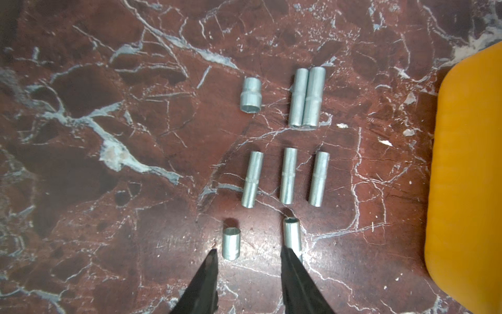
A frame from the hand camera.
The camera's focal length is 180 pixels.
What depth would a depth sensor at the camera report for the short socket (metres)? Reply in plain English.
The short socket is at a depth of 0.144 m.
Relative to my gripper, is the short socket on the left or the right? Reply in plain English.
The side of the gripper that the short socket is on is the left.
